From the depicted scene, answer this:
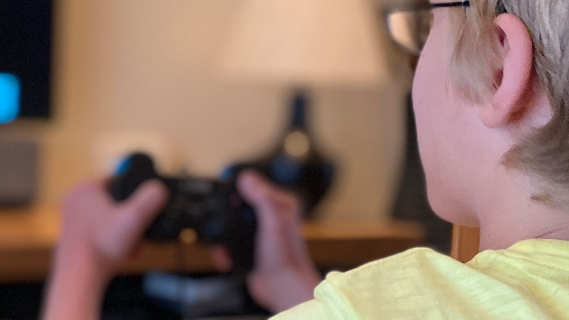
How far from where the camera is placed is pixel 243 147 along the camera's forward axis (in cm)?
207

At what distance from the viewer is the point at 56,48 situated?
1735 millimetres

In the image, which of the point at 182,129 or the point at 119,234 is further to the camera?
the point at 182,129

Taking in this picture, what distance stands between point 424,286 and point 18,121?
1400mm

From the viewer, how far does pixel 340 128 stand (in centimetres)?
218

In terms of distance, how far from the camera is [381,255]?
0.57 metres

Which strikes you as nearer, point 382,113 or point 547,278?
point 547,278

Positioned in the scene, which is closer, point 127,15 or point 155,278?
point 155,278

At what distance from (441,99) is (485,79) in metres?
0.04

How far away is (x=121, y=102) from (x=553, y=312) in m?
1.56

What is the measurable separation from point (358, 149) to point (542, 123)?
176 cm

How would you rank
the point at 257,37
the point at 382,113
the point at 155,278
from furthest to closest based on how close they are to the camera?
1. the point at 382,113
2. the point at 257,37
3. the point at 155,278

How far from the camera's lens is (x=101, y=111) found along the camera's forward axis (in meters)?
1.88

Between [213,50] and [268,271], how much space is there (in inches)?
51.7

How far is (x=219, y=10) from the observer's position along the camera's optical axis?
2.00 meters

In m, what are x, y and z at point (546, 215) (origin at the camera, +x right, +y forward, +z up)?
(0.12, 0.47, -0.03)

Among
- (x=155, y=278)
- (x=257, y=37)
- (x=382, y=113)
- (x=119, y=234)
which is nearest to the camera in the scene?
(x=119, y=234)

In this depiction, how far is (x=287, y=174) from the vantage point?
1.82 m

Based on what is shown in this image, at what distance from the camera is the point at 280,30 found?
1785 mm

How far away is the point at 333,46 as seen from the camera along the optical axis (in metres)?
1.79

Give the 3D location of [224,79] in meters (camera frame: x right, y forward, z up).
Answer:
(-0.13, 2.02, 0.17)

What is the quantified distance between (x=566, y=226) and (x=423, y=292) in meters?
0.10

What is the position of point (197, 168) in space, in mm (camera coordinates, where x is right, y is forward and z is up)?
(-189, 2022, -18)
